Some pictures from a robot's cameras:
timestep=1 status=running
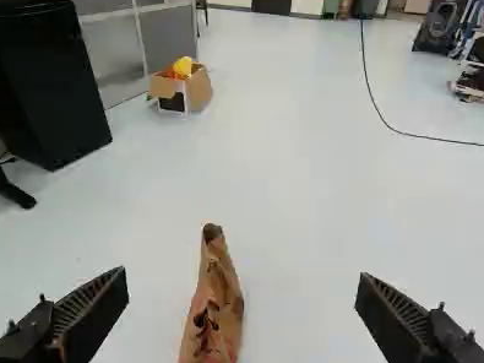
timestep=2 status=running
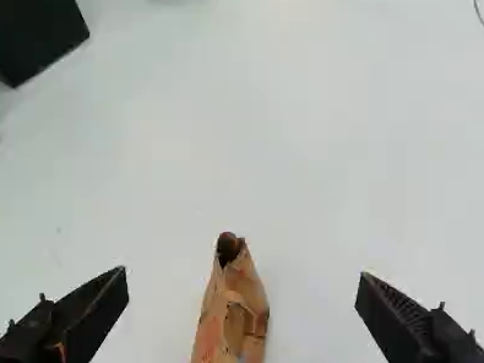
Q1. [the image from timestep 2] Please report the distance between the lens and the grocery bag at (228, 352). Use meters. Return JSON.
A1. {"value_m": 0.50}

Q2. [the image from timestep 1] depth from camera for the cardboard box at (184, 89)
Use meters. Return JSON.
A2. {"value_m": 2.32}

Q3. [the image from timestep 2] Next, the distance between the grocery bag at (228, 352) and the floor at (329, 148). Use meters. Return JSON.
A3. {"value_m": 0.86}

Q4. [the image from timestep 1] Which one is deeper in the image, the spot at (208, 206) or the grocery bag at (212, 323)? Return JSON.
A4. {"value": "spot at (208, 206)"}

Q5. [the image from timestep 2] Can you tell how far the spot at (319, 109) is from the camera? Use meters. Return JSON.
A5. {"value_m": 1.27}

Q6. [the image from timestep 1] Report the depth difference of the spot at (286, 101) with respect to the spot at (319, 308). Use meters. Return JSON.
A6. {"value_m": 1.69}

